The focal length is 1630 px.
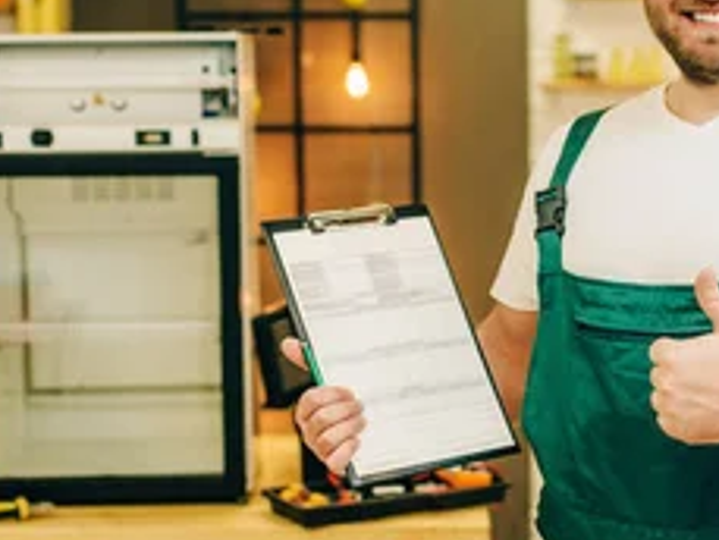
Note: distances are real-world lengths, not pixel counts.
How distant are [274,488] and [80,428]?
17.8 inches

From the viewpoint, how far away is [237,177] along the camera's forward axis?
3148 mm

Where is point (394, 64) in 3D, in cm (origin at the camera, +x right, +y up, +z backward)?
(12, 72, -571)

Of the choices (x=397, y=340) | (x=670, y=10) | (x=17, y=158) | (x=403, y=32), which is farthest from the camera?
(x=403, y=32)

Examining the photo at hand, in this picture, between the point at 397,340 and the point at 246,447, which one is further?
the point at 246,447

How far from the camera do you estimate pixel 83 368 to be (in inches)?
135

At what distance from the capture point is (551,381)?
6.76 feet

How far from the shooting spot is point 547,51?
5.65 meters

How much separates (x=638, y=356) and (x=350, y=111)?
3866 millimetres

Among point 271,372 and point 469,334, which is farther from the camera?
point 271,372

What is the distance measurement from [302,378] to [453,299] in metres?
1.51

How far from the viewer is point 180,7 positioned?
5.72 meters

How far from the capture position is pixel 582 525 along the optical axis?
6.65 ft

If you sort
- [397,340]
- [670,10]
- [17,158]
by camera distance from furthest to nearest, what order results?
[17,158], [397,340], [670,10]

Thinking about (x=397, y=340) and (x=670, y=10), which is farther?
(x=397, y=340)

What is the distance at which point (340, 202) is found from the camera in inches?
228

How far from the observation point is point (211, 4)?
5.73 metres

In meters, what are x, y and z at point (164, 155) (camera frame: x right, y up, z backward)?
(-0.37, 0.22, -3.14)

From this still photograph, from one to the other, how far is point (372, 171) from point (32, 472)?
265 centimetres

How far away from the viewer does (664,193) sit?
6.54ft

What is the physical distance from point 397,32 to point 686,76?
3.74 metres

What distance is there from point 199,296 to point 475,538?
2.72ft

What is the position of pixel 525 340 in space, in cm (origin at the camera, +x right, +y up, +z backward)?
(24, -10, -235)
